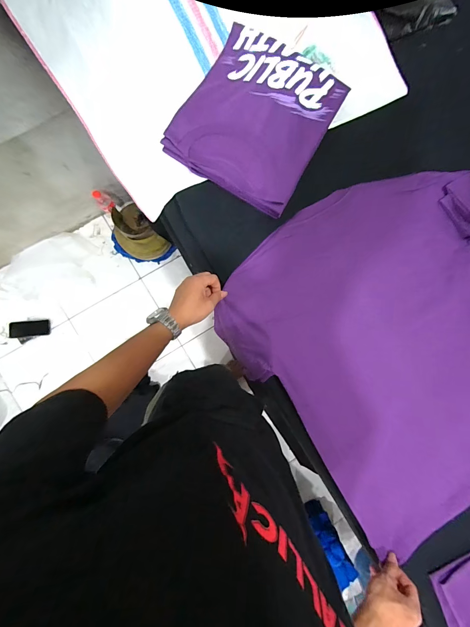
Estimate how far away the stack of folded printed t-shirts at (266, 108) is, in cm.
58.7
